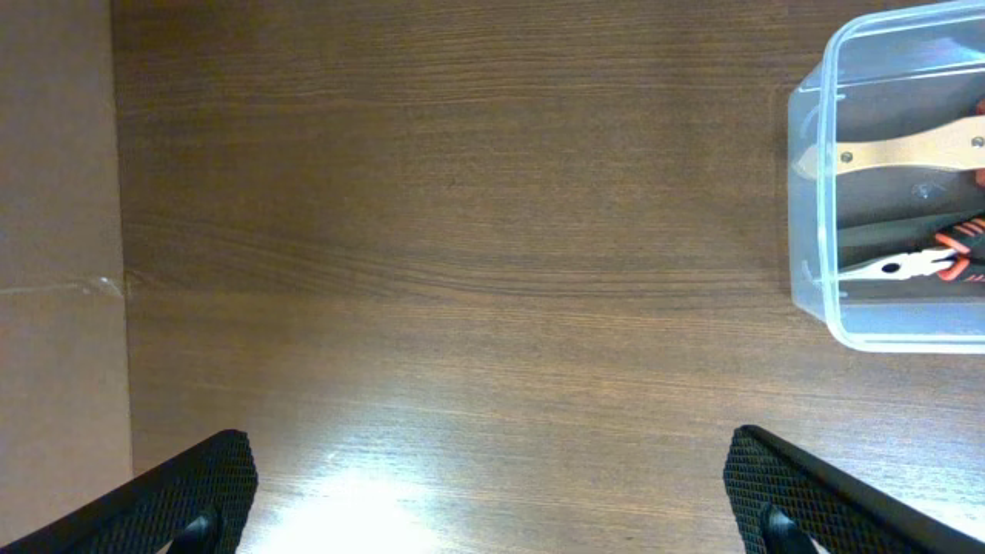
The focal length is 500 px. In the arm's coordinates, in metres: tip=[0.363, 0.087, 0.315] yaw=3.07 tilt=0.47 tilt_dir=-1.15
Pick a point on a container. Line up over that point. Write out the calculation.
Container: pixel (894, 83)
Where the gripper would land: (585, 302)
Gap right in the image ≈ 0.214 m
Gap up in the image ≈ 0.163 m
Image right, in the arm's axes = (cos(yaw), sin(yaw)) = (cos(3.07), sin(3.07)) = (-0.997, 0.072)
Image up, in the arm's axes = (-sin(yaw), cos(yaw)) = (-0.072, -0.997)
Move = gap right × image right + gap up × image up = 0.214 × (-0.997, 0.072) + 0.163 × (-0.072, -0.997) = (-0.225, -0.147) m
Goal = tip + move = (0.363, 0.087) + (-0.225, -0.147) = (0.138, -0.060) m
Length of the move = √((-0.225)² + (-0.147)²) = 0.269 m
Lined up before the move (within 0.02 m)? 0.269 ≥ 0.02, so no
